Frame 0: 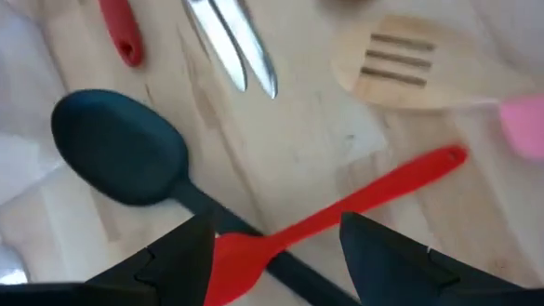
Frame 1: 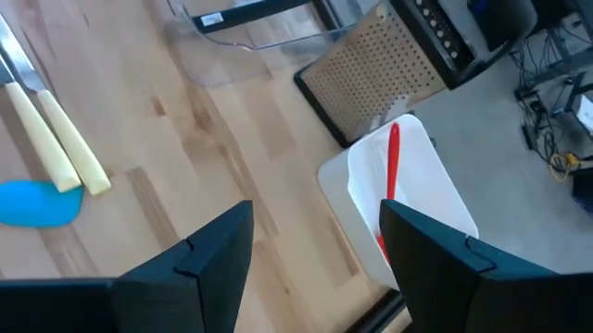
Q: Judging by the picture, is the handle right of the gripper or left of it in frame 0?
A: left
